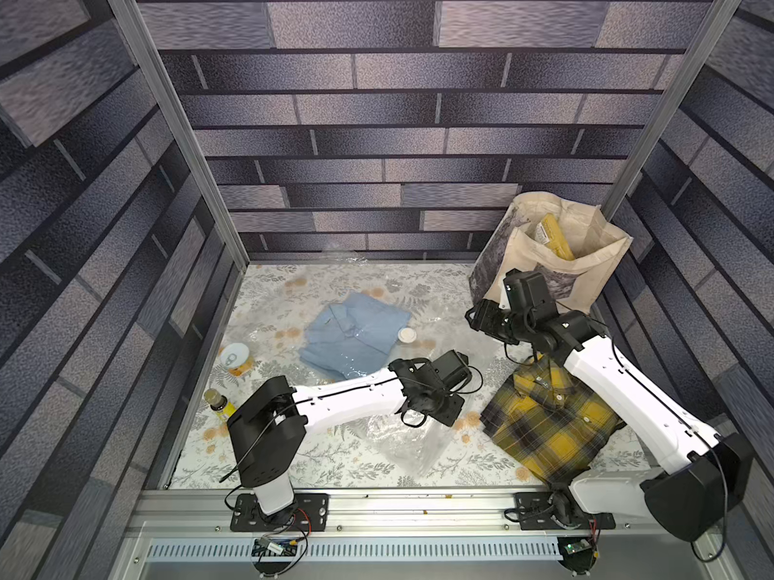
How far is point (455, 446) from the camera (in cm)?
84.7
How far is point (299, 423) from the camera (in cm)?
44.4
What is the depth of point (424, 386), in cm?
58.7
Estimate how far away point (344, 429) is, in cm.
87.2
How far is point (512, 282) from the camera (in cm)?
60.2
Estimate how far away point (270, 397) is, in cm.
46.3
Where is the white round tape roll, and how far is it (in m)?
(234, 355), 0.934 m
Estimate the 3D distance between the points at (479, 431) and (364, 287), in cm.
56.4
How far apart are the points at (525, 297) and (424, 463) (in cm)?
43.9
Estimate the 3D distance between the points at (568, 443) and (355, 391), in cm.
57.2
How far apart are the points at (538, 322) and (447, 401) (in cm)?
25.5
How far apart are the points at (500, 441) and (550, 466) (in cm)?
11.2
